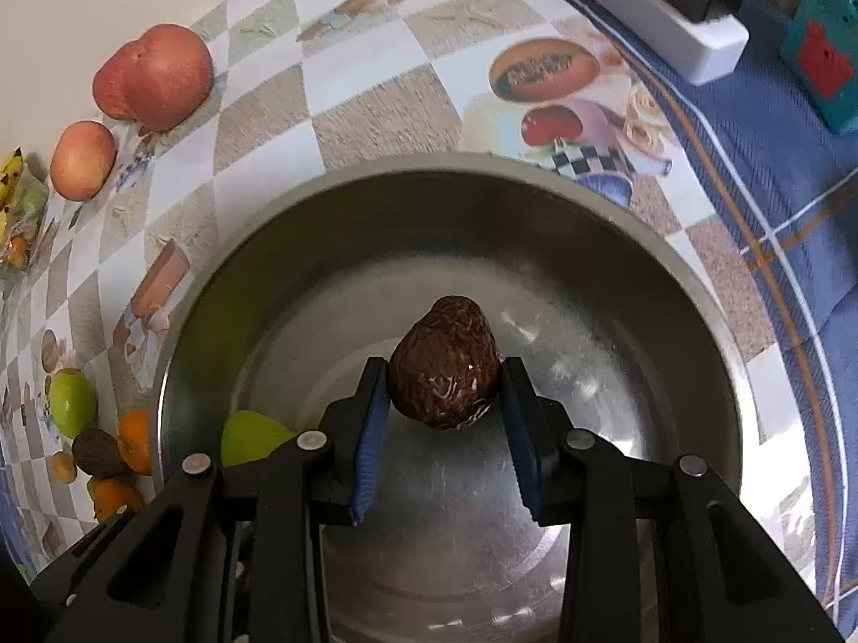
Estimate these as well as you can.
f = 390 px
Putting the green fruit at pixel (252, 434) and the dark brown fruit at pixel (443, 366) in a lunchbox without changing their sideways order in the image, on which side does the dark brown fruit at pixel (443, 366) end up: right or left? right
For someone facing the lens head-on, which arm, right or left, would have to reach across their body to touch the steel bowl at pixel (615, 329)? right
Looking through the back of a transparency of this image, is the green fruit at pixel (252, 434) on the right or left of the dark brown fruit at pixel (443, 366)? right
